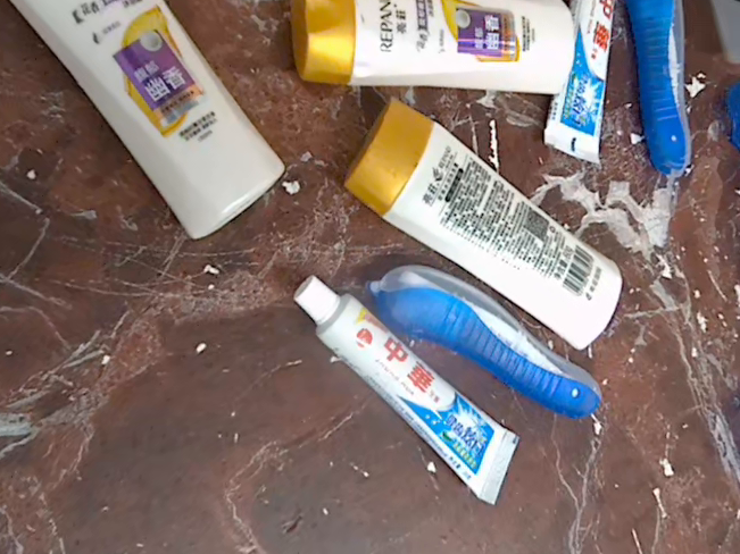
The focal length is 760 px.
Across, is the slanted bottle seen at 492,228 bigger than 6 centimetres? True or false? false
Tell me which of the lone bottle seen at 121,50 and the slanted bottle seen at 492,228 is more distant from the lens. the slanted bottle
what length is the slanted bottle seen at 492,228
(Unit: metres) 0.119 metres
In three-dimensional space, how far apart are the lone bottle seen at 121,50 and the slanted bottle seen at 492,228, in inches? 5.6 inches
